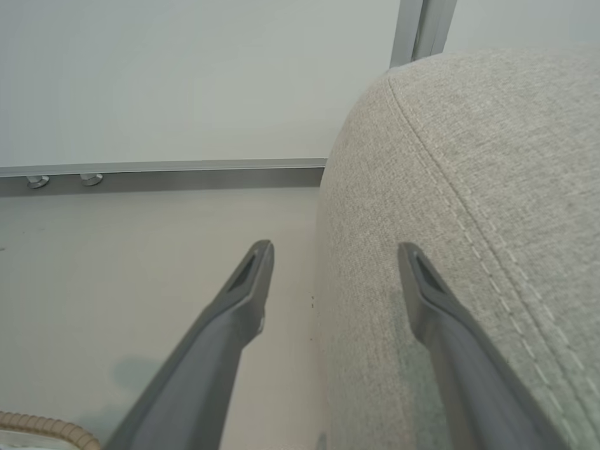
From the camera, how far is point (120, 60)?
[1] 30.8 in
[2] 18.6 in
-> 2
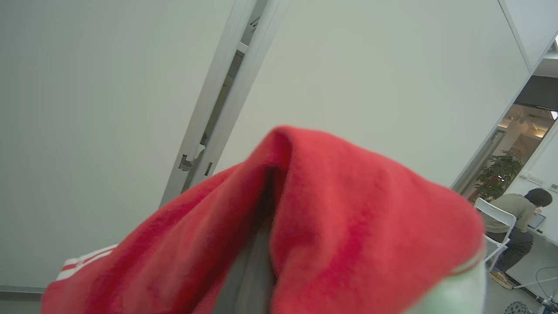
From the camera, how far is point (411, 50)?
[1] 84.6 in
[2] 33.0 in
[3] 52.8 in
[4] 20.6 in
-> 4
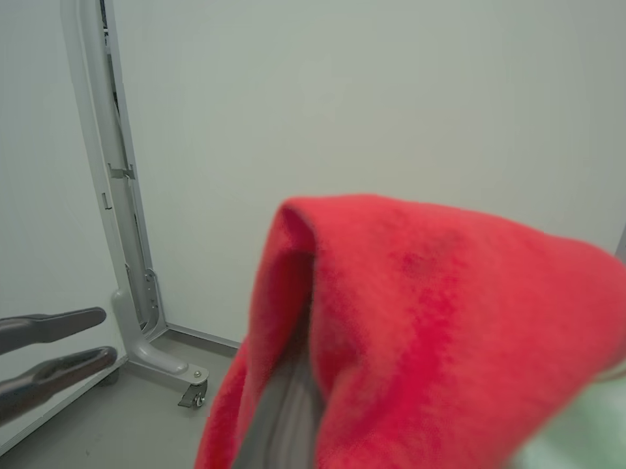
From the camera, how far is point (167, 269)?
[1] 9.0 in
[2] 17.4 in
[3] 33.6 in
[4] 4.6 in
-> 3
